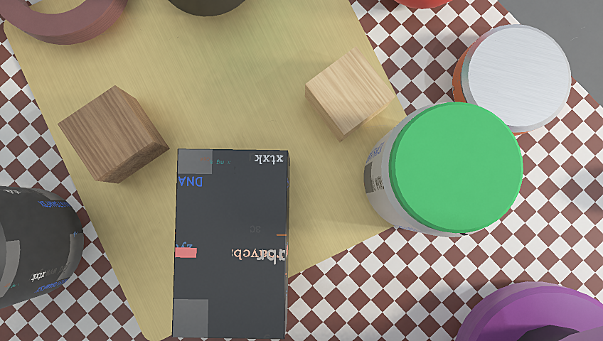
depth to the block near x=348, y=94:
0.403m
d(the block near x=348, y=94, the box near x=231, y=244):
0.138m
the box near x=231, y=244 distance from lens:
0.377m
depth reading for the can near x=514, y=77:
0.419m
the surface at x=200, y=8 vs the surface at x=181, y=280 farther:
The surface at x=200, y=8
